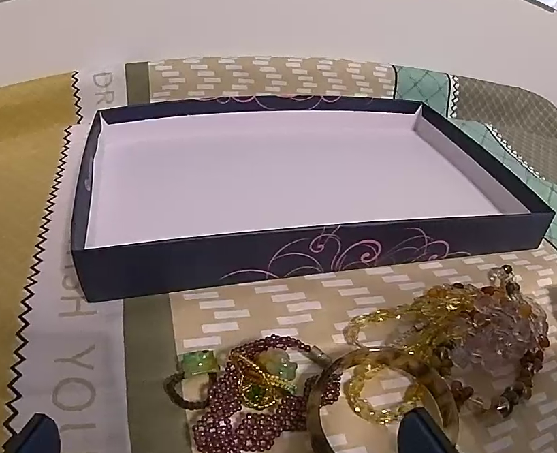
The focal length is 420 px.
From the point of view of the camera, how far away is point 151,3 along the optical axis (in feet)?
1.182

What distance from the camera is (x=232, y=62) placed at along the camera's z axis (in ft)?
1.320

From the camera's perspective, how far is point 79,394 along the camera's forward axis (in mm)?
143

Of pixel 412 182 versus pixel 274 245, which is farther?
pixel 412 182

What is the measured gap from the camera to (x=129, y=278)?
183 mm

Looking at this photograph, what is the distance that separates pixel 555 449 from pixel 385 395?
92 millimetres

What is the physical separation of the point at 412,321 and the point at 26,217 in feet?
0.781

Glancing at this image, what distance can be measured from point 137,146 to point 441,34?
397 millimetres

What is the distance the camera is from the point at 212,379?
158 millimetres

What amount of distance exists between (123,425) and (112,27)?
0.371 meters

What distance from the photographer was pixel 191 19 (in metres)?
0.382

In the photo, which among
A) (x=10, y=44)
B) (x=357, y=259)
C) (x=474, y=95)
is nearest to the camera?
(x=357, y=259)

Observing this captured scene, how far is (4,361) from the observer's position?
14.9 cm

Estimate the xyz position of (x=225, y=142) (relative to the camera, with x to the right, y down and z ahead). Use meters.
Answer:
(-0.041, -0.068, 0.328)

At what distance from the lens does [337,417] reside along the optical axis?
151mm

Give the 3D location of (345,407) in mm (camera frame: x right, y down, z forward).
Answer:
(28, 71, 155)

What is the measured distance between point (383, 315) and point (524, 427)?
8.9 centimetres

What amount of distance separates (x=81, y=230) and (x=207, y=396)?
10.2cm

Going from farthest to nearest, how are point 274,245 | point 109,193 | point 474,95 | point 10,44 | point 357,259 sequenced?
point 474,95 → point 10,44 → point 109,193 → point 357,259 → point 274,245

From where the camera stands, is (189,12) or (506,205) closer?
(506,205)

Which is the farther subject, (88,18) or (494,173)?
(88,18)

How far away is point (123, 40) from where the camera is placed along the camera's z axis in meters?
0.371

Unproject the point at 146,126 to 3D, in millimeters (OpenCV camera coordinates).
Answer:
(-105, -85, 323)
